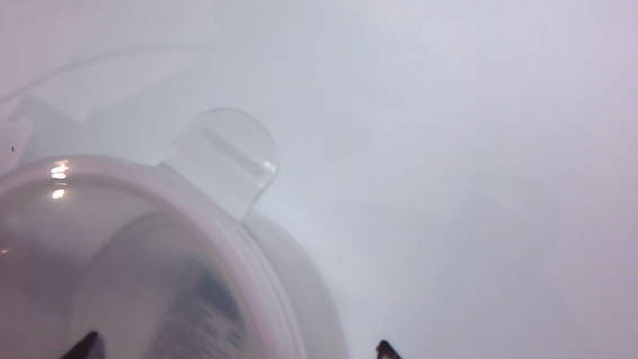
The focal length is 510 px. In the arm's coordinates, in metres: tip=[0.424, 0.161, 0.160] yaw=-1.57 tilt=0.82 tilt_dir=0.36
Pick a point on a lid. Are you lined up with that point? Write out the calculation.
Lid: pixel (66, 248)
Spot straight below the gripper: (376, 290)
Error right in the image ≈ -0.156 m
Error up in the image ≈ 0.014 m
Image right, in the arm's axes = (cos(yaw), sin(yaw)) = (cos(-1.57), sin(-1.57)) = (0.001, -1.000)
Image up, in the arm's axes = (-sin(yaw), cos(yaw)) = (1.000, 0.001)
Move = error right × image right + error up × image up = -0.156 × (0.001, -1.000) + 0.014 × (1.000, 0.001) = (0.014, 0.156) m
Target = tip + move = (0.424, 0.161) + (0.014, 0.156) = (0.438, 0.317) m
Length of the move = √(0.014² + 0.156²) = 0.157 m
Lined up (within 0.02 m)? 0.157 ≥ 0.02, so no
